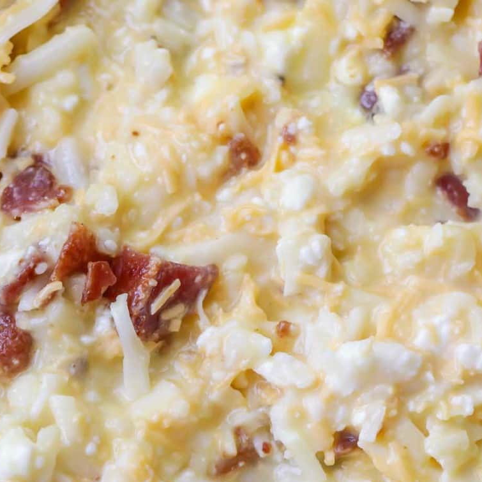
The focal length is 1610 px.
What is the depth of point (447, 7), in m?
0.32
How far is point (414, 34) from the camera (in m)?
0.32
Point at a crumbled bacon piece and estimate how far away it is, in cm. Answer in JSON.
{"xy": [152, 288], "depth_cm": 30.6}
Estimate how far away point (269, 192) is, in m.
0.31
